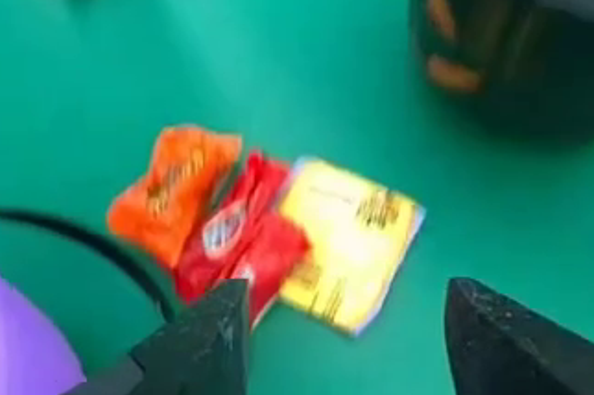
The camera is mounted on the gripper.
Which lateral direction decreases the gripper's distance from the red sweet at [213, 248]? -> left
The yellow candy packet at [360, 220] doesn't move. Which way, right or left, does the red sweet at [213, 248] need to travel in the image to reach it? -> right
